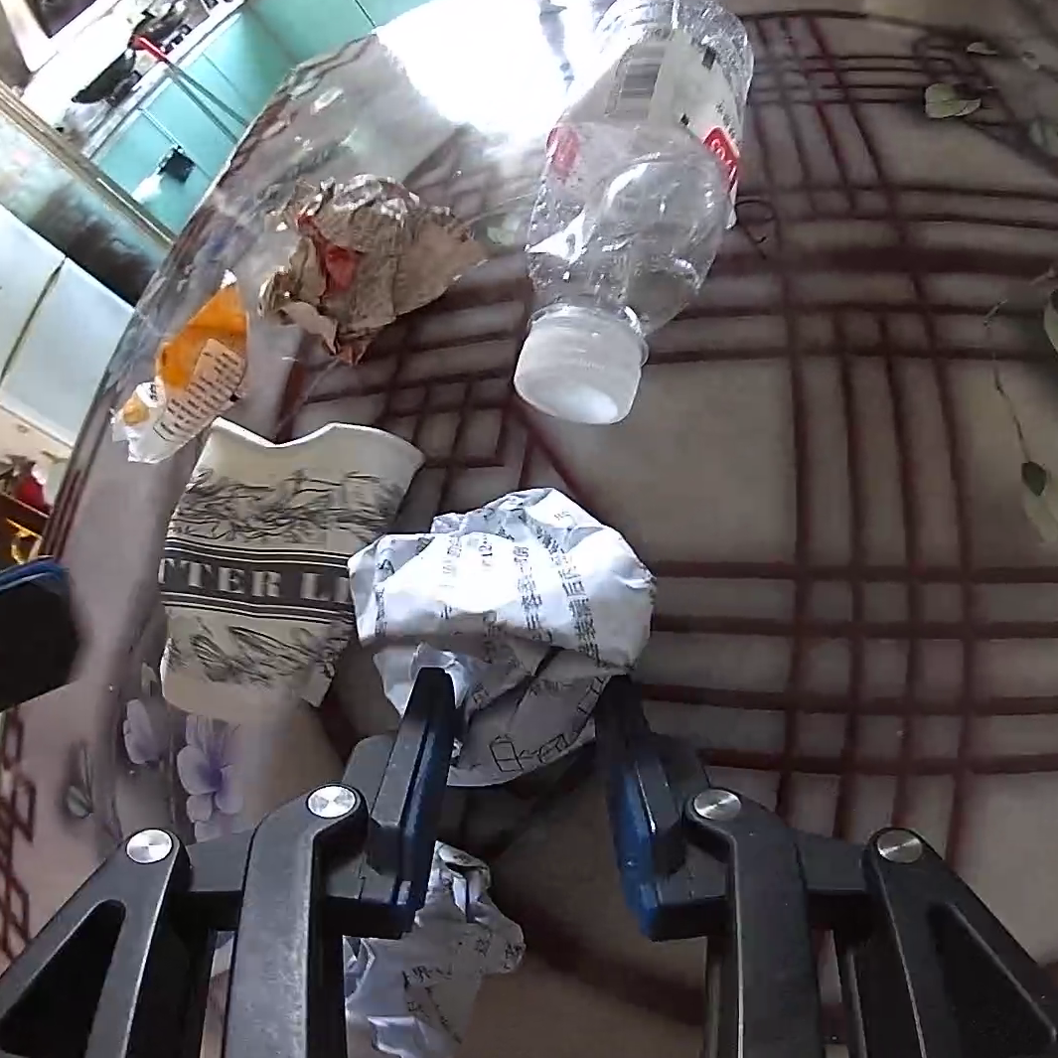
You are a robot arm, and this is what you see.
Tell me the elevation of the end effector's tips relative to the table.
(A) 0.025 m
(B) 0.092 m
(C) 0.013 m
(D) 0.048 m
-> (A) 0.025 m
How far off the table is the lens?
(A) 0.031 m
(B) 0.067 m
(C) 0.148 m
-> (C) 0.148 m
